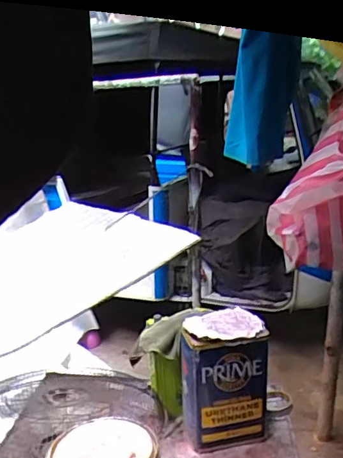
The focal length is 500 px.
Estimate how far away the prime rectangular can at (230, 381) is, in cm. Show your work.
Edges: (225, 308), (230, 446)
Real size: about 29.2 cm
Size in the image = sqrt((230 - 225)^2 + (446 - 308)^2) = 138 px
Distance from the camera = focal length * real size / size in the image = 500 * 29.2 / 138 = 105.8 cm
